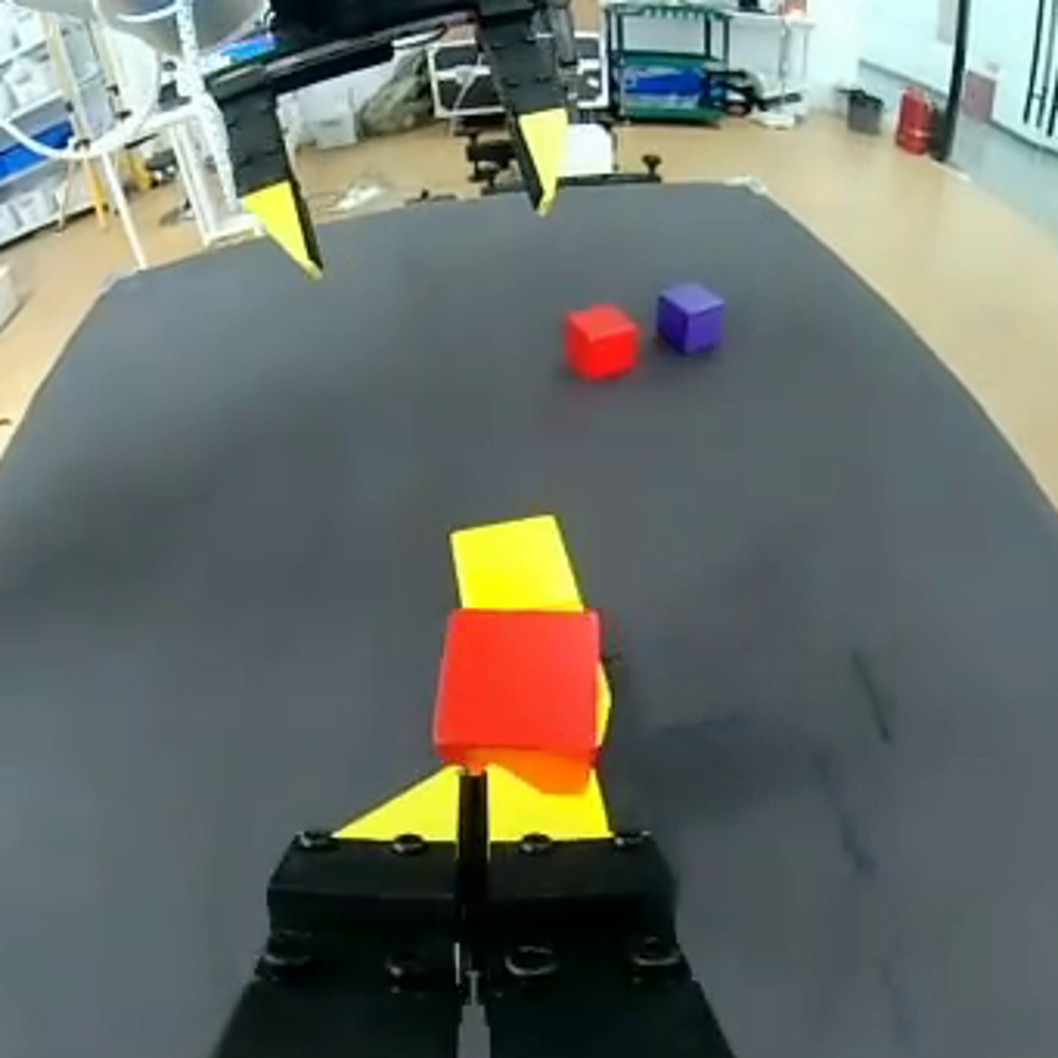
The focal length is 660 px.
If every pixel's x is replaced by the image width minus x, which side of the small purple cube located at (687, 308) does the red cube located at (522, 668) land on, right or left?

Right

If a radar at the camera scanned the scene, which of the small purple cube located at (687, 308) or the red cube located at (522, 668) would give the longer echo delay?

The small purple cube

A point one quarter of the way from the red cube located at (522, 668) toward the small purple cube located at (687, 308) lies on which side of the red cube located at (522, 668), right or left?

Right

